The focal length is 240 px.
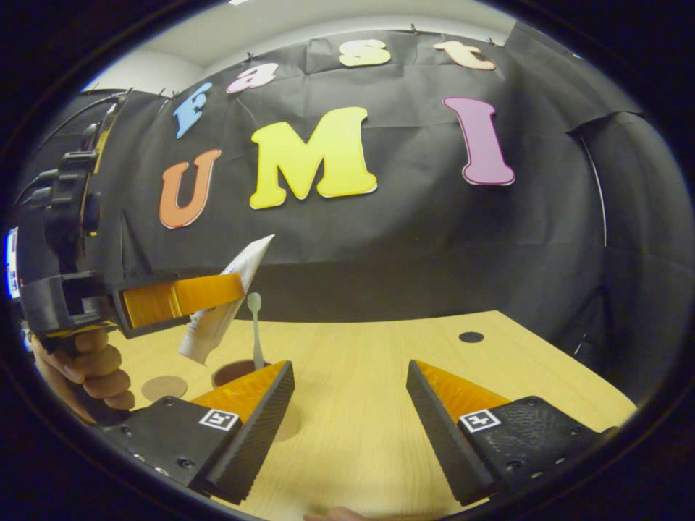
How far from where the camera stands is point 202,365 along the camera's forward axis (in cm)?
34.0

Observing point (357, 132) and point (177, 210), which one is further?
point (177, 210)

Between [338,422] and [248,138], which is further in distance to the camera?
[248,138]

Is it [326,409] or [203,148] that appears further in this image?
[203,148]

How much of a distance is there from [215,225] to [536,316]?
3.151 ft

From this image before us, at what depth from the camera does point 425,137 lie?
0.479m

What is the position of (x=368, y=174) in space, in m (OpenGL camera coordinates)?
(0.049, 0.237, -0.522)

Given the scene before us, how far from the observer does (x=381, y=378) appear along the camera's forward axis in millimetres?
305

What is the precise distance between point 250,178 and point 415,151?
0.460 metres

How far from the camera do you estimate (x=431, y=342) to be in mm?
396

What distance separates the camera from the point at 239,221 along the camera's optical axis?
0.599 meters

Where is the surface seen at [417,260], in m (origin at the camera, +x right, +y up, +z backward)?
(0.158, 0.002, -0.507)

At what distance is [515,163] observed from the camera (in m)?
0.419

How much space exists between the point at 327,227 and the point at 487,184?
0.405 meters

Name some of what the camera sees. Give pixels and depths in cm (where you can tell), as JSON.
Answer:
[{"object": "pale toothbrush", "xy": [255, 329]}, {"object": "pink cup", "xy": [234, 372], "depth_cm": 19.9}, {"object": "brown round coaster", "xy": [164, 388]}, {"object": "toothpaste tube", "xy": [220, 318]}, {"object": "wooden desktop", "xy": [392, 362], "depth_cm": 34.9}]

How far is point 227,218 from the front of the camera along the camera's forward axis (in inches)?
23.86

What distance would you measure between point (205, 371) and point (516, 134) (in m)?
0.949

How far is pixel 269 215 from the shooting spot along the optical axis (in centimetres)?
58.2
